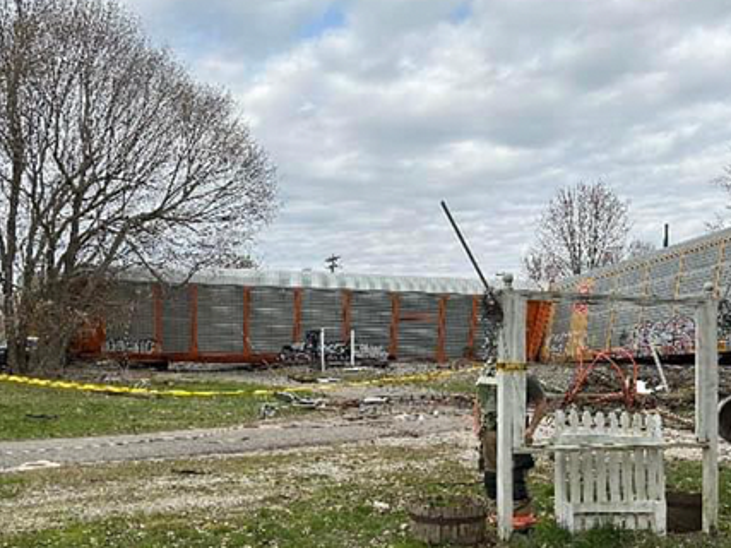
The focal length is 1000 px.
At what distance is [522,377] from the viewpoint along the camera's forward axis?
28.7 ft

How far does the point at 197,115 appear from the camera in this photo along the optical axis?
43.1 m

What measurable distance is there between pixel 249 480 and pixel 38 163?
1160 inches

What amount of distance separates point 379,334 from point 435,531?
43799 millimetres

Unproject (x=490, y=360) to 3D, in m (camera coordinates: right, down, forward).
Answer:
(1.25, 0.87, 9.95)

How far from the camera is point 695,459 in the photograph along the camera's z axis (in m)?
14.4

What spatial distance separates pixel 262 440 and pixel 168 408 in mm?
7590

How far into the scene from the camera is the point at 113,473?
14.4 m

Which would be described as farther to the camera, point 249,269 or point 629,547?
point 249,269

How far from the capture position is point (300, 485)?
12559 mm

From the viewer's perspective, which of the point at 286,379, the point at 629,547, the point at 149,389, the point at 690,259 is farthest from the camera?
the point at 286,379

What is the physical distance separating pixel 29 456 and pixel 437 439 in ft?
23.6

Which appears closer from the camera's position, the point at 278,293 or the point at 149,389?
the point at 149,389

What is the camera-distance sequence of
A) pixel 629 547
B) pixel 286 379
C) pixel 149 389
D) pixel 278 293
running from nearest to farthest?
pixel 629 547 → pixel 149 389 → pixel 286 379 → pixel 278 293

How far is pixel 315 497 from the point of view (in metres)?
11.3

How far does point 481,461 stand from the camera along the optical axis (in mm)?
10173

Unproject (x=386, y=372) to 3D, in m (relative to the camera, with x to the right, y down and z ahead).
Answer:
(0.91, 4.34, 43.90)

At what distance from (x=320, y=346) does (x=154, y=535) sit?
40065 mm

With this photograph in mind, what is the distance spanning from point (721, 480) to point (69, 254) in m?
33.5

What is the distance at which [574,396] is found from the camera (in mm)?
9354

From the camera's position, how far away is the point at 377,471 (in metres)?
13.7

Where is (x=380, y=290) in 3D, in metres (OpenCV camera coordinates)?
(0.82, 0.86, 52.78)

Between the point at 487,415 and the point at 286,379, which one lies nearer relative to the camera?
the point at 487,415
